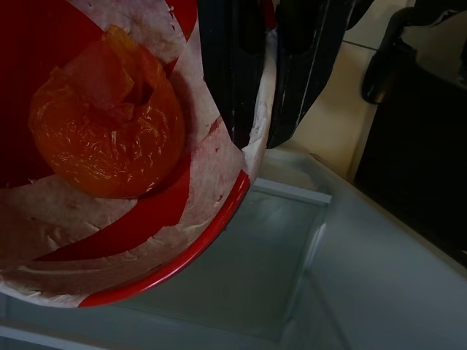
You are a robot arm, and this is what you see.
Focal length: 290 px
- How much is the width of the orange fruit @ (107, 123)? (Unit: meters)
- 0.071 meters
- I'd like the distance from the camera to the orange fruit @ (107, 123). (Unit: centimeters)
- 13.8 centimeters
